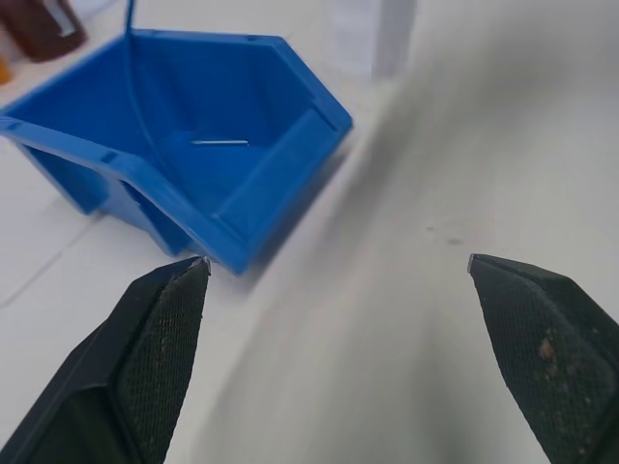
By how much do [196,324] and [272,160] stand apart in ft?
0.374

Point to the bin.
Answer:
[222, 92]

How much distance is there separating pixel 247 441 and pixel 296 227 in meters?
0.108

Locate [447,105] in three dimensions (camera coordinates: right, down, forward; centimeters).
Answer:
(9.4, -8.8, 26.0)

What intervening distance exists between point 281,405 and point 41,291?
0.163 m

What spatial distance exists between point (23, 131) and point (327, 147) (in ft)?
0.515

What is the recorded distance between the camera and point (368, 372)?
0.153 metres

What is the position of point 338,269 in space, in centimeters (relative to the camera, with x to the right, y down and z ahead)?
(1.4, 1.8, 19.0)

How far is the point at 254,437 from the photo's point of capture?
0.144 meters

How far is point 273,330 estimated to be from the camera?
173mm

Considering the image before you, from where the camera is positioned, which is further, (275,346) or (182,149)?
(182,149)

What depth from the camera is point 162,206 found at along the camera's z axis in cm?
15.7

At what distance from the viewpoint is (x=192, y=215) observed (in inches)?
6.35

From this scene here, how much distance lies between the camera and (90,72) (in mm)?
239

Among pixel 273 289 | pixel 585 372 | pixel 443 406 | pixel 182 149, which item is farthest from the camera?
pixel 182 149

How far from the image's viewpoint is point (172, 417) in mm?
74

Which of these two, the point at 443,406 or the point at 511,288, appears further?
the point at 443,406

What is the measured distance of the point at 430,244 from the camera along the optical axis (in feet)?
0.628
